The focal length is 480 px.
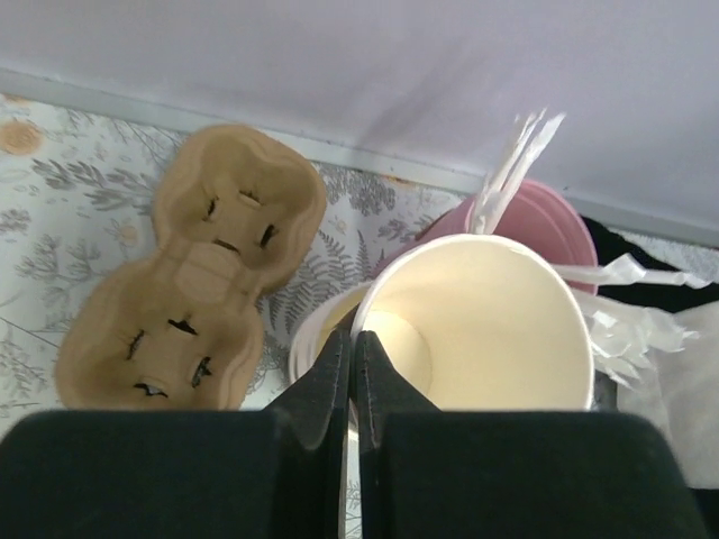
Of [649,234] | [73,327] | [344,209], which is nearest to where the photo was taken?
[73,327]

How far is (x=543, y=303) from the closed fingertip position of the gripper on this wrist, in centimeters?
7.3

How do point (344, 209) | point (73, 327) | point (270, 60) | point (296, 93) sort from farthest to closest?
1. point (344, 209)
2. point (296, 93)
3. point (270, 60)
4. point (73, 327)

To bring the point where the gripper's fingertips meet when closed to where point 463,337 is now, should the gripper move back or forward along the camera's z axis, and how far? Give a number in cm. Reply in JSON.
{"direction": "forward", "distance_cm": 5.3}

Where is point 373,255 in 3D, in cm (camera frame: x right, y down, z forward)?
(1.3, -1.3, 44.0)

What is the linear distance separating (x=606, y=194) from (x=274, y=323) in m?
0.41

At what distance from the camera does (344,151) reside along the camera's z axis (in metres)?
0.47

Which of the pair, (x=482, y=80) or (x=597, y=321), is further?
(x=482, y=80)

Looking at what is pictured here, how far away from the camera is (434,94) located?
390 millimetres

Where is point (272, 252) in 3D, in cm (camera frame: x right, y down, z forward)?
(-6.4, -1.3, 35.5)

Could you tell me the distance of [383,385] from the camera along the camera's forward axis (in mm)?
96

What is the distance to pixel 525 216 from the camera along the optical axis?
1.157 feet

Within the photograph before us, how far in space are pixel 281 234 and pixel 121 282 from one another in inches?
4.30

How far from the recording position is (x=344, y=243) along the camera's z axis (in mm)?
433

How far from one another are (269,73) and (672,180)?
1.416ft

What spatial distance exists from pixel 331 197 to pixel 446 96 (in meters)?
0.13

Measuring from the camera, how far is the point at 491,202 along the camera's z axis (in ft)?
0.97

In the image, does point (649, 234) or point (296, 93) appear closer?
point (296, 93)

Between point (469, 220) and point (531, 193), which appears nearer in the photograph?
point (469, 220)

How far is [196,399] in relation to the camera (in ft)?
1.05

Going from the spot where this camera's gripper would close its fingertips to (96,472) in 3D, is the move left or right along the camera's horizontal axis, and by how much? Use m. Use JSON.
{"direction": "left", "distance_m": 0.016}

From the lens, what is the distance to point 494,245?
0.16 meters

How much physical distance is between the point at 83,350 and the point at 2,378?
0.09 metres

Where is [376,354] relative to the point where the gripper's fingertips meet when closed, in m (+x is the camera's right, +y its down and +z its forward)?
(0.005, 0.000, -0.031)

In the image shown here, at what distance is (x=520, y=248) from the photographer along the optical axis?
0.16 metres

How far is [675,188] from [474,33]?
1.151 ft

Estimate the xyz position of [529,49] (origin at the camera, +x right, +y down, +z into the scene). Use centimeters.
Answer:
(11.8, -15.3, 33.4)
